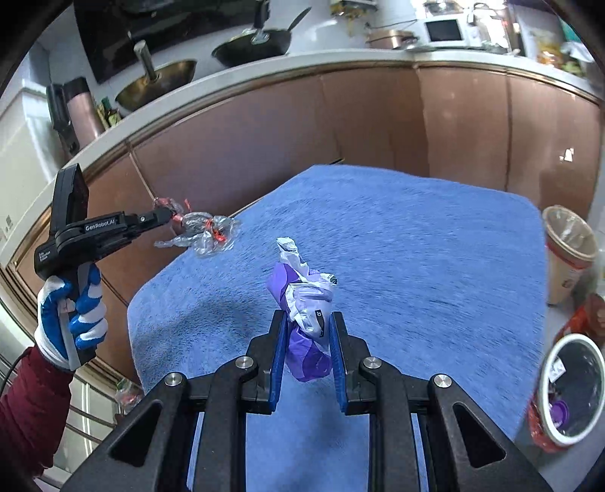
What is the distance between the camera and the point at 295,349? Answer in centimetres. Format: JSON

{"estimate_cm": 10.8}

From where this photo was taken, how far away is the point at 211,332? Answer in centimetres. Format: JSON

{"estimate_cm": 28.3}

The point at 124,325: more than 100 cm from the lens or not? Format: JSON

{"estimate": false}

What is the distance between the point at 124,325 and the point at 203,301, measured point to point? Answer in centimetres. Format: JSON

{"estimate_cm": 46.8}

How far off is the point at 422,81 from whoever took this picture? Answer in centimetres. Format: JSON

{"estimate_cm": 77.3}

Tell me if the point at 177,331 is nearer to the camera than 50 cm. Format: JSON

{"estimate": true}

